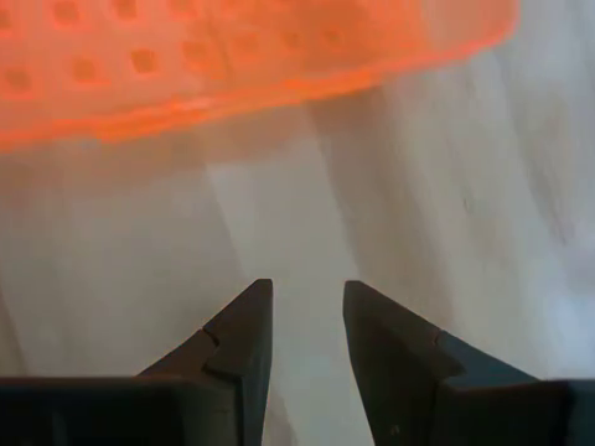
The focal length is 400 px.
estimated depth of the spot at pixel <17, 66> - 113 millimetres.
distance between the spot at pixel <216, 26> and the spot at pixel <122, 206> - 71 millimetres.
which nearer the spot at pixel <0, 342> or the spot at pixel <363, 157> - The spot at pixel <0, 342>.
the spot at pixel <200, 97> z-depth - 137 millimetres.
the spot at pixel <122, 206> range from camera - 123 millimetres.
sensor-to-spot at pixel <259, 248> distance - 143 millimetres.
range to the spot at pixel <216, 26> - 141 millimetres.
